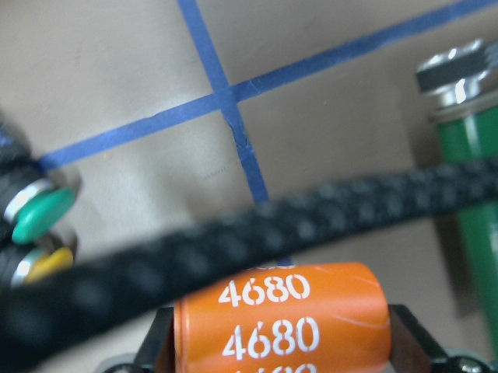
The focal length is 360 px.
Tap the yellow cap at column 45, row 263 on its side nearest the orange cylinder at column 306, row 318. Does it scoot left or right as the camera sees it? left
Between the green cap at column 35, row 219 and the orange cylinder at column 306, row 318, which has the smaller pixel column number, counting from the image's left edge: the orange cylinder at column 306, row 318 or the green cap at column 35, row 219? the green cap
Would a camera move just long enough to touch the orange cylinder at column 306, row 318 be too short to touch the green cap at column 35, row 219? yes
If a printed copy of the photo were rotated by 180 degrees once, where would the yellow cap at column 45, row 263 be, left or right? right
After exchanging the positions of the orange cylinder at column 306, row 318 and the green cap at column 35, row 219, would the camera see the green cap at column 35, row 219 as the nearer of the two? yes
